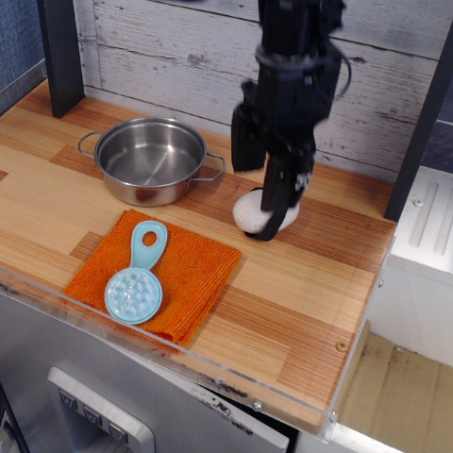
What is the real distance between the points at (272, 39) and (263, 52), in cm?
1.1
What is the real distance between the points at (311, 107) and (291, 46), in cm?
5.0
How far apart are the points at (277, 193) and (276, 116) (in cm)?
5.3
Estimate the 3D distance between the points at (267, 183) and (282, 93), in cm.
6.3
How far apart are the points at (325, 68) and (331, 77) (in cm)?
1.0
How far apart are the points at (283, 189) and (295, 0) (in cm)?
12.6
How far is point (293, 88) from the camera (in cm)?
37.8
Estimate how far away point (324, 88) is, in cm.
38.5
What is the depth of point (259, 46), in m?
0.380
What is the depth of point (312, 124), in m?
0.393
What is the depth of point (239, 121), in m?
0.435
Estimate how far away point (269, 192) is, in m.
0.404
